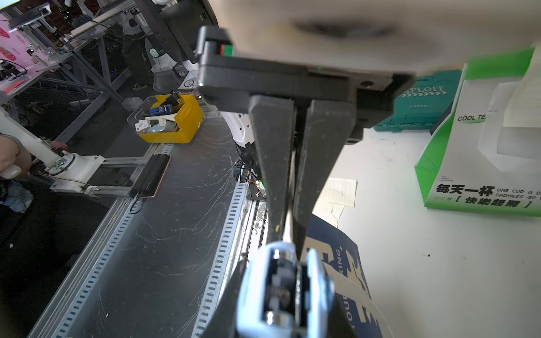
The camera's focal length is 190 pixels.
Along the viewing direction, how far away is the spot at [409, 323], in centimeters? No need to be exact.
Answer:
33 centimeters
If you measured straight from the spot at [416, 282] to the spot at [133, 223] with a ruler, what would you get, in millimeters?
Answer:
766 millimeters
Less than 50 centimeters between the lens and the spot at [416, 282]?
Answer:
yes
